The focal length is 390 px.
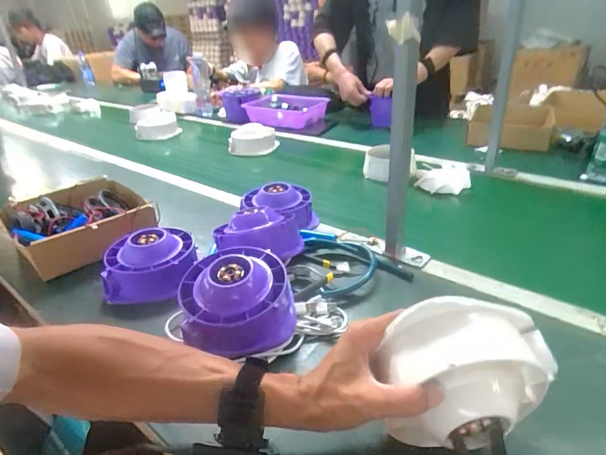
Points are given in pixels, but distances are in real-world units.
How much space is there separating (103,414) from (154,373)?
0.055 m

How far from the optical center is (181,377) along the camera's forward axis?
1.056ft

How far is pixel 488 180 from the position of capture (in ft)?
2.834

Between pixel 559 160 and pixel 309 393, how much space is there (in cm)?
95.5

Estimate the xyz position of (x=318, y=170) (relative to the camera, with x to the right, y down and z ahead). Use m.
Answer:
(0.043, -0.154, 1.054)

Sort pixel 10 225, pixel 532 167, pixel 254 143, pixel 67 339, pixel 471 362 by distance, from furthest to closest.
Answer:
pixel 254 143 > pixel 532 167 > pixel 10 225 > pixel 67 339 > pixel 471 362

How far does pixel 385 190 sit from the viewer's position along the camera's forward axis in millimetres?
894

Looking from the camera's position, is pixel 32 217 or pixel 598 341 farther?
pixel 32 217

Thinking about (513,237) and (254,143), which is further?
(254,143)

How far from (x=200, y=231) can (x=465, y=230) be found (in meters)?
0.577

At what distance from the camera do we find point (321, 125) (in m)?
1.389

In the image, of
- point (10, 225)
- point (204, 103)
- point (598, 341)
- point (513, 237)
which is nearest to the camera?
point (598, 341)

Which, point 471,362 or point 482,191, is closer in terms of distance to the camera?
point 471,362

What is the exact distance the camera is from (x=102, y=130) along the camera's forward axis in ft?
5.848

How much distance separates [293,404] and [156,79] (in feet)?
7.953

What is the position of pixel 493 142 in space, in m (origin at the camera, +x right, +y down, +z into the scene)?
(0.457, -0.204, 0.933)

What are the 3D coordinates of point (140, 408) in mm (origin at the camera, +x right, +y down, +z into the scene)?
(-134, 149, 321)

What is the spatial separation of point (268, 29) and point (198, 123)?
0.739m

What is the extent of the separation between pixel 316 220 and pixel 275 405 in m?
0.467

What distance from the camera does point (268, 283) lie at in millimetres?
464

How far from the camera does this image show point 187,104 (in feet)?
5.650

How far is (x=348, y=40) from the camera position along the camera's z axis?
167.4 centimetres

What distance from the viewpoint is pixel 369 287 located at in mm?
560
